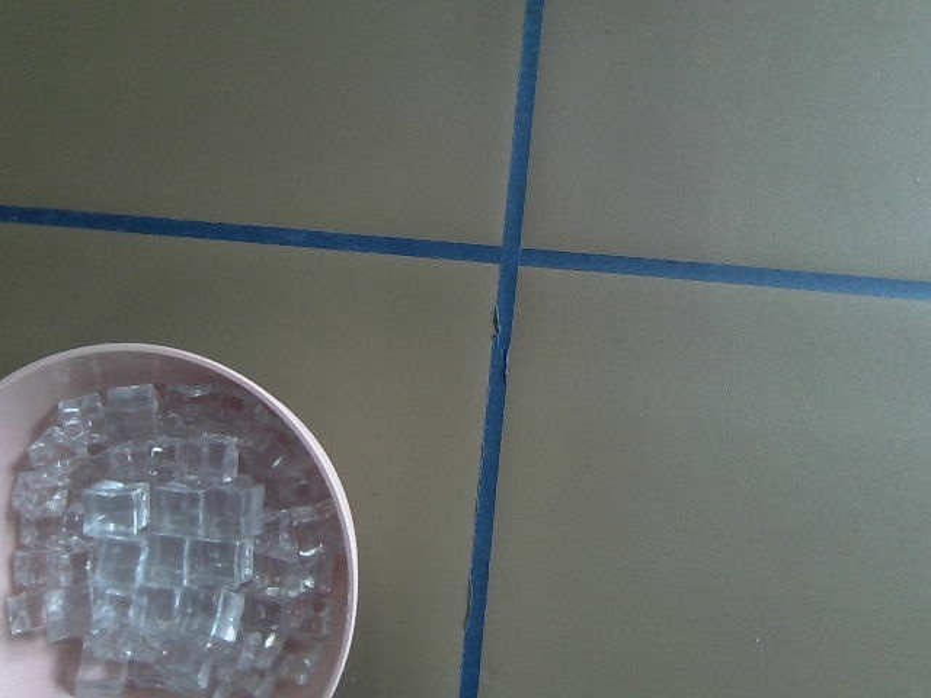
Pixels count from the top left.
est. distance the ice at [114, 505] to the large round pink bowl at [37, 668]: 9.5 centimetres.
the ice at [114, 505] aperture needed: 2.9 centimetres.
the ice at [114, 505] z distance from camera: 32.0 centimetres.
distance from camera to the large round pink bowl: 33.1 centimetres.
